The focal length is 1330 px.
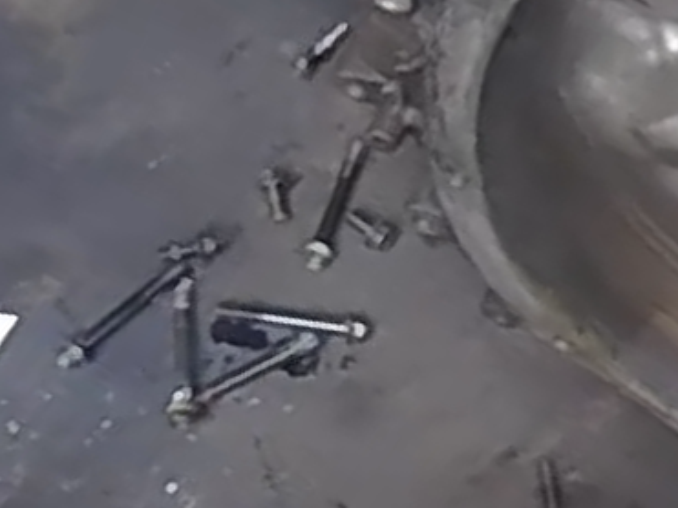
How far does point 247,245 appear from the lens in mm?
900

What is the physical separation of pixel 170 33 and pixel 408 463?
1.209 feet

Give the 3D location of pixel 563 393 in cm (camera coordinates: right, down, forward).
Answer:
(14.7, 9.1, 86.3)

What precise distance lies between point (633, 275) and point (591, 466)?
0.748 ft

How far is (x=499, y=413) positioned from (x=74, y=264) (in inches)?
11.93

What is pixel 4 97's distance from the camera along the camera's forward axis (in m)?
0.965

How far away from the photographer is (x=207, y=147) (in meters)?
0.949

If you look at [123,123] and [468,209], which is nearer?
[468,209]

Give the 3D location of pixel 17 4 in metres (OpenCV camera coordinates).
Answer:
(-0.234, -0.182, 1.005)

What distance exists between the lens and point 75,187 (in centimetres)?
93.9

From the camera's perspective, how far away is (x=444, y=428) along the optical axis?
2.797ft

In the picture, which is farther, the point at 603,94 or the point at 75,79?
the point at 75,79

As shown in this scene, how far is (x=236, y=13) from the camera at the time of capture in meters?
0.990

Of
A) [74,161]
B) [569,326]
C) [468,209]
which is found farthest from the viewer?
[74,161]

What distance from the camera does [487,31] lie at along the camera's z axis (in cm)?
43.9

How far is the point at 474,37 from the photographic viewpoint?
0.444 metres

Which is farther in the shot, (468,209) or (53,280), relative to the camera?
(53,280)

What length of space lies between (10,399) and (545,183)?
41.1 centimetres

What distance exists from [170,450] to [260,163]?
217 millimetres

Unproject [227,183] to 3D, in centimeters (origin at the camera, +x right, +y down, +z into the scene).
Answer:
(-7.6, -4.8, 92.3)

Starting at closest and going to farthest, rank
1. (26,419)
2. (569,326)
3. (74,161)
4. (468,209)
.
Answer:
1. (468,209)
2. (569,326)
3. (26,419)
4. (74,161)

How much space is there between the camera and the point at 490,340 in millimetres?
882

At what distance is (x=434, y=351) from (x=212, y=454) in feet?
0.519
